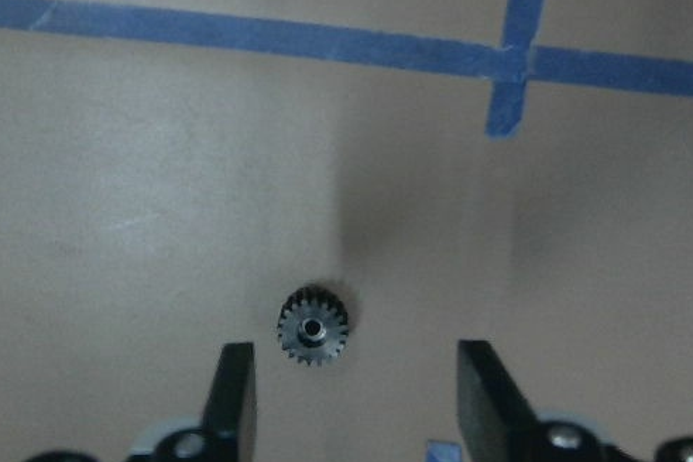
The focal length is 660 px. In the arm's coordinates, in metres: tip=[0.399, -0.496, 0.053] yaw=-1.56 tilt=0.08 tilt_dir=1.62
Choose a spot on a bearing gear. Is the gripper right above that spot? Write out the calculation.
Bearing gear: at (314, 327)
Going straight down, the gripper lands at: (356, 307)
Offset right in the picture ~ -0.013 m
Offset up in the picture ~ -0.004 m
Picture right, in the arm's axes = (cos(yaw), sin(yaw)) = (cos(-1.56), sin(-1.56)) = (0.011, -1.000)
Picture up, in the arm's axes = (-sin(yaw), cos(yaw)) = (1.000, 0.011)
Move = offset right * picture right + offset up * picture up = -0.013 * (0.011, -1.000) + (-0.004) * (1.000, 0.011) = (-0.004, 0.013) m
New position = tip + move = (0.399, -0.496) + (-0.004, 0.013) = (0.395, -0.483) m
Length of the move = sqrt((-0.004)**2 + 0.013**2) = 0.014 m
Lined up (within 0.02 m)? 0.014 < 0.02, so yes
